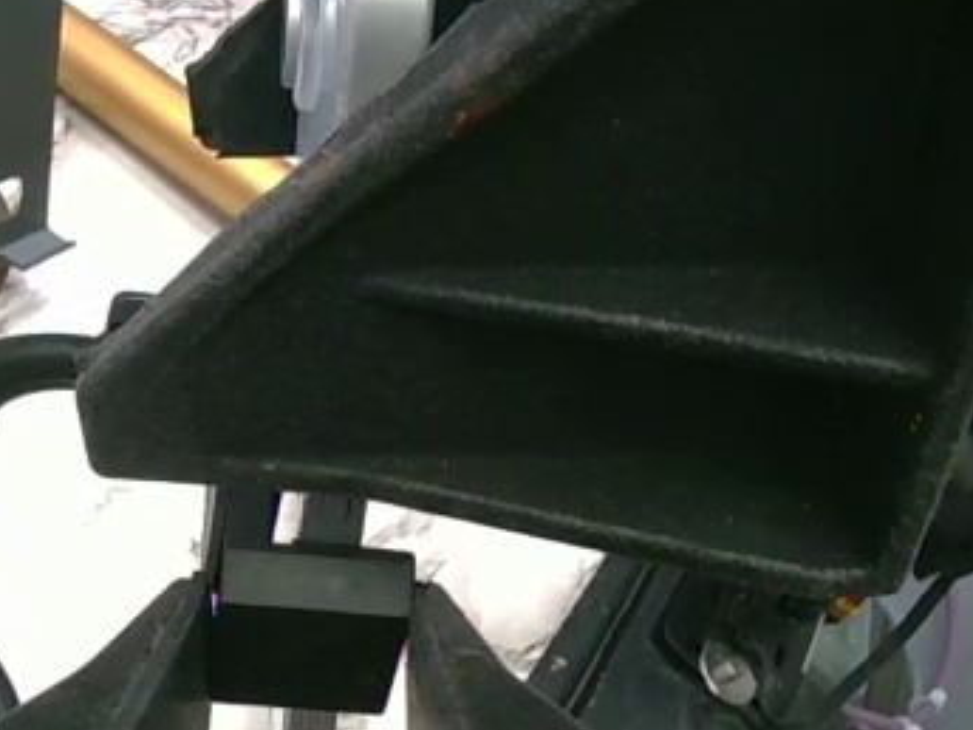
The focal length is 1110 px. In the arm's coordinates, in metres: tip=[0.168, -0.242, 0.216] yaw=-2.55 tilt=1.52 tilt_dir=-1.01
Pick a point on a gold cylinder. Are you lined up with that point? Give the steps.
Gold cylinder: pixel (111, 83)
Going straight down, the gripper lands at: (308, 611)
Offset right in the image ≈ -0.016 m
Offset up in the image ≈ 0.326 m
Image right, in the arm's axes = (cos(yaw), sin(yaw)) = (cos(-2.55), sin(-2.55)) = (-0.830, -0.558)
Image up, in the arm's axes = (-sin(yaw), cos(yaw)) = (0.558, -0.830)
Move = offset right × image right + offset up × image up = -0.016 × (-0.830, -0.558) + 0.326 × (0.558, -0.830) = (0.195, -0.262) m
New position = tip + move = (0.168, -0.242) + (0.195, -0.262) = (0.363, -0.504) m
Distance to move = √(0.195² + (-0.262)²) = 0.327 m
Lined up (within 0.02 m)? 0.327 ≥ 0.02, so no
